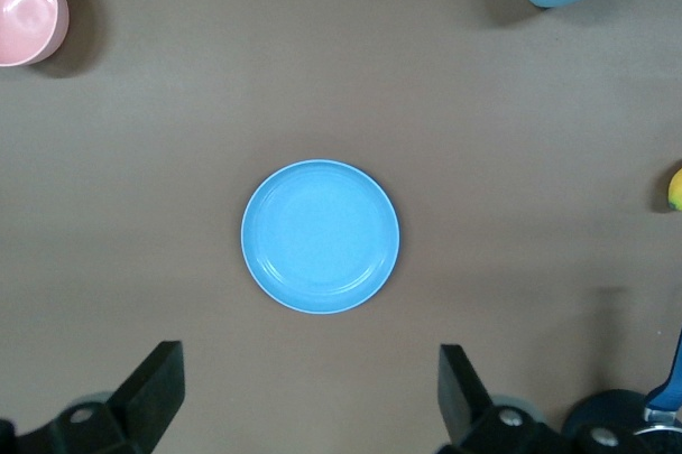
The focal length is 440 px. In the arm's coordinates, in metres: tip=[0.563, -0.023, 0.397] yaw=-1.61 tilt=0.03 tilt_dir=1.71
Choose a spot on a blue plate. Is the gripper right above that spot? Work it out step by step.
Blue plate: pixel (319, 238)
Spot straight below the gripper: (342, 205)
Offset right in the picture ≈ -0.030 m
Offset up in the picture ≈ -0.043 m
Picture right, in the arm's axes = (cos(yaw), sin(yaw)) = (cos(-1.61), sin(-1.61)) = (-0.039, -0.999)
Picture up, in the arm's axes = (-sin(yaw), cos(yaw)) = (0.999, -0.039)
Move = offset right × picture right + offset up × picture up = -0.030 × (-0.039, -0.999) + (-0.043) × (0.999, -0.039) = (-0.042, 0.032) m
New position = tip + move = (0.563, -0.023) + (-0.042, 0.032) = (0.521, 0.009) m
Distance to move = √((-0.042)² + 0.032²) = 0.053 m
Lined up (within 0.02 m)? 0.053 ≥ 0.02, so no
